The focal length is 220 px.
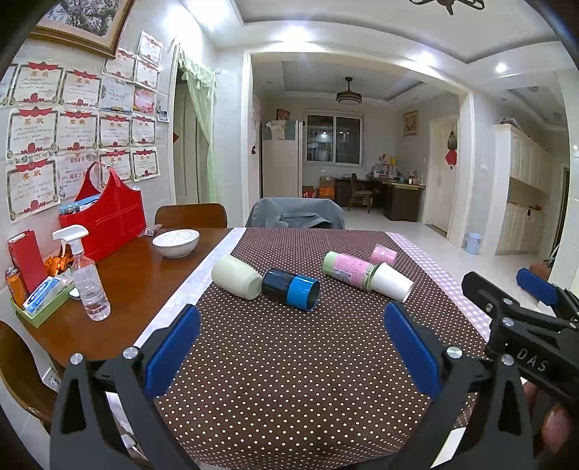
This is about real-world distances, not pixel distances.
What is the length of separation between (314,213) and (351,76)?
345.8 centimetres

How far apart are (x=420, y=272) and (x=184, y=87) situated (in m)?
2.673

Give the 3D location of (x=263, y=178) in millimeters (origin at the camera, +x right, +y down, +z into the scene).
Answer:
(-488, -1160, 3954)

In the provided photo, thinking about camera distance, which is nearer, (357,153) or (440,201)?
(440,201)

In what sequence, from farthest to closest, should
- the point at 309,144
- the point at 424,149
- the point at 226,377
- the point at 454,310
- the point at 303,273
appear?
the point at 309,144 → the point at 424,149 → the point at 303,273 → the point at 454,310 → the point at 226,377

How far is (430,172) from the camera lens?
3.394m

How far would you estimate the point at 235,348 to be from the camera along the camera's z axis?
1.093 ft

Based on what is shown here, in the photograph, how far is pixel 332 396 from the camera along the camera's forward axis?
0.244 meters

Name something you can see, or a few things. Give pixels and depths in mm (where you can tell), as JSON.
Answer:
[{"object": "blue band", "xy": [290, 289]}, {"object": "white ceramic bowl", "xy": [176, 242]}, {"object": "green-and-pink printed cup", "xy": [346, 269], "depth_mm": 506}, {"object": "brown white-dotted tablecloth", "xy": [290, 380], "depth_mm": 275}, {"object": "white paper cup", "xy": [393, 287], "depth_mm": 445}, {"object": "small pink cup", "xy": [384, 254], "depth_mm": 584}]

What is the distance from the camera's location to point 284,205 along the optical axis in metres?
1.177

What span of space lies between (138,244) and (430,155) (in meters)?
4.399

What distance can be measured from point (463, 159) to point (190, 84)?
353.8 centimetres

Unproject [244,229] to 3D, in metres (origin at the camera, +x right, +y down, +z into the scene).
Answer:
(-0.196, -0.054, 0.938)

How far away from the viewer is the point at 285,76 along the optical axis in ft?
10.423

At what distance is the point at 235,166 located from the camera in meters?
2.355

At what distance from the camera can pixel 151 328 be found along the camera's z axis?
0.345 meters

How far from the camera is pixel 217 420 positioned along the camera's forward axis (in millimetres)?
202

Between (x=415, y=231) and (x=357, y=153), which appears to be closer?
(x=415, y=231)
